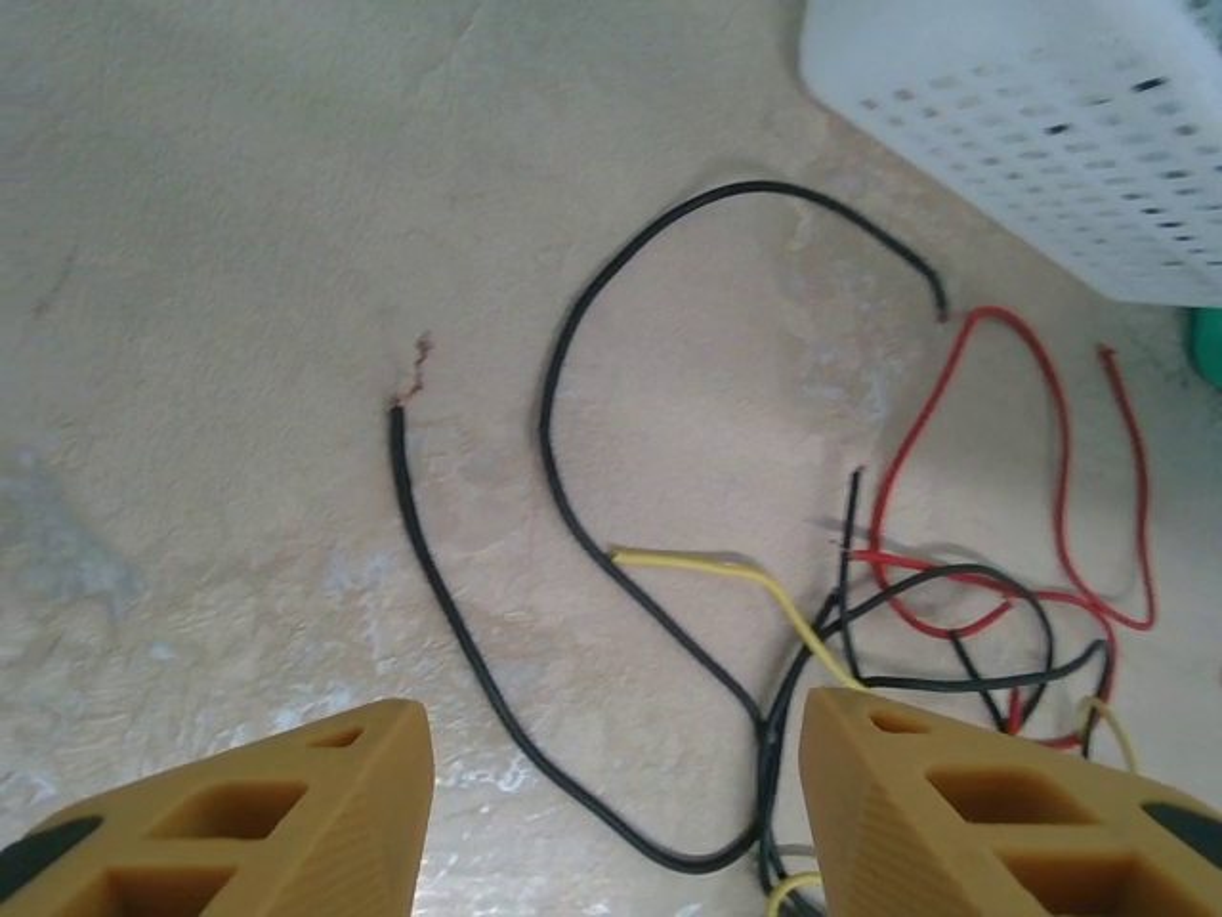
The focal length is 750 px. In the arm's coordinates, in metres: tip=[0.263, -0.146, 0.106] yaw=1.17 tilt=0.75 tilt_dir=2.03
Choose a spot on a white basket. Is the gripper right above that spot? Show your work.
White basket: at (1066, 113)
Where the gripper would land: (405, 631)
Error right in the image ~ 0.144 m
Error up in the image ~ 0.130 m
Image right, in the arm's axes = (cos(yaw), sin(yaw)) = (cos(1.17), sin(1.17)) = (0.390, 0.921)
Image up, in the arm's axes = (-sin(yaw), cos(yaw)) = (-0.921, 0.390)
Move = error right * image right + error up * image up = 0.144 * (0.390, 0.921) + 0.130 * (-0.921, 0.390) = (-0.064, 0.183) m
Target = tip + move = (0.263, -0.146) + (-0.064, 0.183) = (0.199, 0.037) m
Length of the move = sqrt((-0.064)**2 + 0.183**2) = 0.194 m
Lined up (within 0.02 m)? 0.194 >= 0.02, so no
